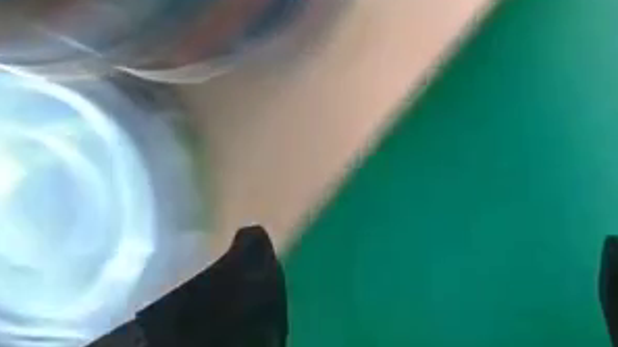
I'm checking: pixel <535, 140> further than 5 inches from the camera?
yes
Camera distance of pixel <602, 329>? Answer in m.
0.310 meters
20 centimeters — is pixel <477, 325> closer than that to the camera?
no
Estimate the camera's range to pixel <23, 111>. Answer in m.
0.176 meters
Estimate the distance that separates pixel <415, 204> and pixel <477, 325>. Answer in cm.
6.6 centimeters
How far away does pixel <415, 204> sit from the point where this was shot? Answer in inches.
13.0 inches
